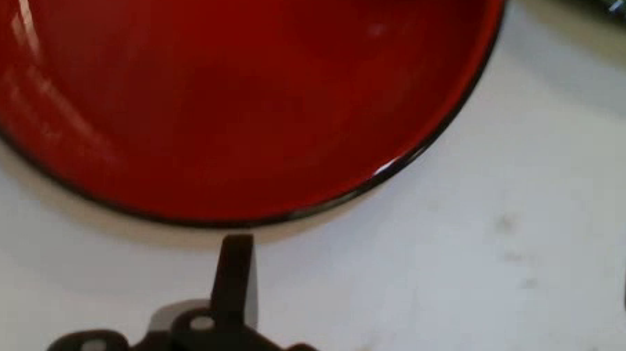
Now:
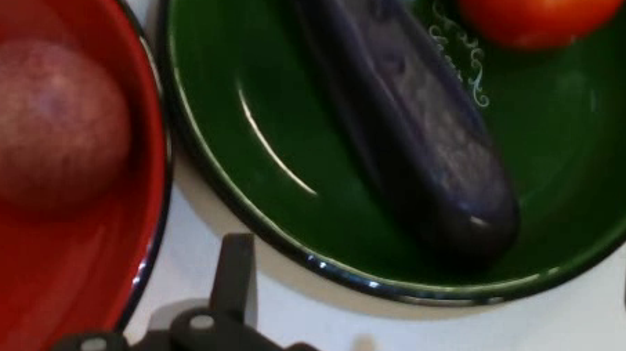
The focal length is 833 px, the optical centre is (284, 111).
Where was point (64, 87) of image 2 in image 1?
out of view
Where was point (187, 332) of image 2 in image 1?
on the gripper
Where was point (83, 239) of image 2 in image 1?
[422, 16]
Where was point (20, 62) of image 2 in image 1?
out of view
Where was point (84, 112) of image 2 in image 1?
out of view
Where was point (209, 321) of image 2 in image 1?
on the gripper
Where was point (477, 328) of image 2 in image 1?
out of view
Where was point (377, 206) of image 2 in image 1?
out of view
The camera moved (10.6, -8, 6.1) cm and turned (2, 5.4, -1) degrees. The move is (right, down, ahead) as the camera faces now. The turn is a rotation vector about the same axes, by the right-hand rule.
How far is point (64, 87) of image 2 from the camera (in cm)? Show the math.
In image 1: out of view, so can't triangulate
Estimated depth ≈ 29.1 cm
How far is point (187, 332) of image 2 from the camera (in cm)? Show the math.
In image 1: it moves with the camera, so can't triangulate
Estimated depth ≈ 12.5 cm
